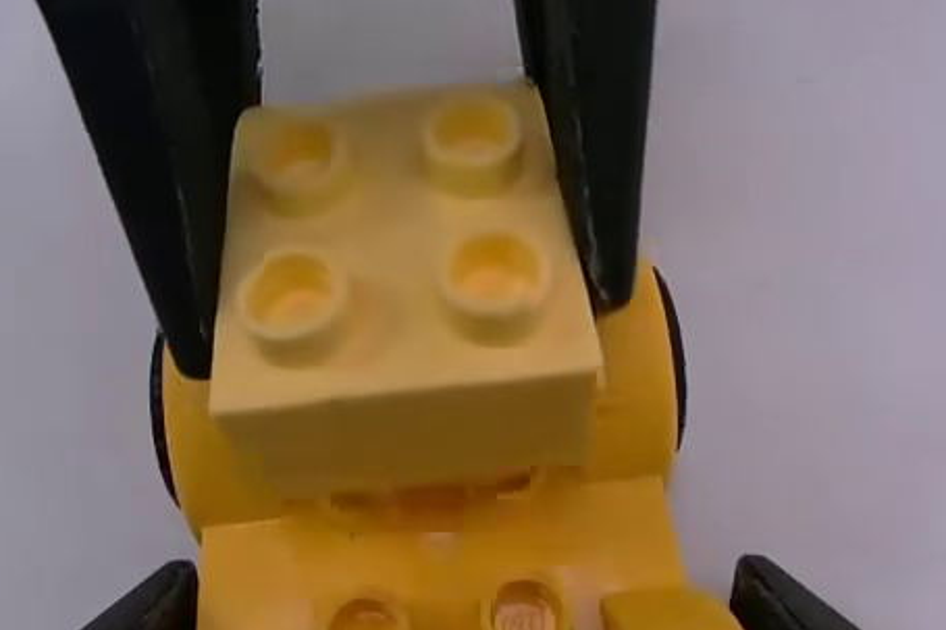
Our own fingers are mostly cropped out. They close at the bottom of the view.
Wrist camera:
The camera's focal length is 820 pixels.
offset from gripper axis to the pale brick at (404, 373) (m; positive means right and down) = -0.01, -0.04
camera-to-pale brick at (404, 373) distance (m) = 0.07
